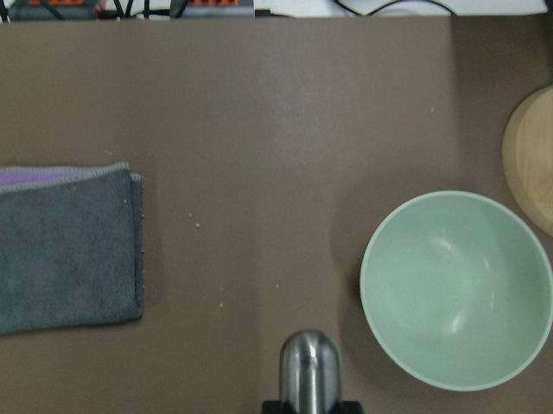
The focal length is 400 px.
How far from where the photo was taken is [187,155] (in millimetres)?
338

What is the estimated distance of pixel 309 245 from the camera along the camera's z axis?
0.329 metres

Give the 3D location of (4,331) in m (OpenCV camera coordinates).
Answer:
(-0.204, 0.094, 0.297)

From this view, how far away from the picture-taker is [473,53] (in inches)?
14.45

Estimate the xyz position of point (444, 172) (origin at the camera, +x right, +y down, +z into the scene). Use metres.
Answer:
(0.144, -0.029, 0.345)

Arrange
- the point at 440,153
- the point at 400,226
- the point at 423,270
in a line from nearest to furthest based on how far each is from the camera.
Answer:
the point at 400,226, the point at 423,270, the point at 440,153

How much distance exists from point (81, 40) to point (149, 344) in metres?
0.269

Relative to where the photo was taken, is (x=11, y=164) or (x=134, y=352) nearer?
(x=134, y=352)

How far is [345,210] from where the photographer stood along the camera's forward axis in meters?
0.335

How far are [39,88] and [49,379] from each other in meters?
0.240

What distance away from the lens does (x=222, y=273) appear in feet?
1.056

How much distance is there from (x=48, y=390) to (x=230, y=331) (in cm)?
14.3

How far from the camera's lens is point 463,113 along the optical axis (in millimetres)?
356

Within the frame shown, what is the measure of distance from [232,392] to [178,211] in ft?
0.487

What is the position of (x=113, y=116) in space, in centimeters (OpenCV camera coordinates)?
(-14.0, -7.6, 34.1)

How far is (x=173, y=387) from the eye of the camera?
30.5 centimetres

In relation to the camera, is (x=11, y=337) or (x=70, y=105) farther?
(x=70, y=105)

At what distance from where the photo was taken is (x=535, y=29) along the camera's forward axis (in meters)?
0.375

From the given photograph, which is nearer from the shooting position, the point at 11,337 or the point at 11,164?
the point at 11,337

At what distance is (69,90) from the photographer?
0.344 metres

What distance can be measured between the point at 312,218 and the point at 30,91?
0.265m

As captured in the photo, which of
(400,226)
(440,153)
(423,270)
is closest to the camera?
(400,226)

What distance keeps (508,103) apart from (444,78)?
0.201 ft
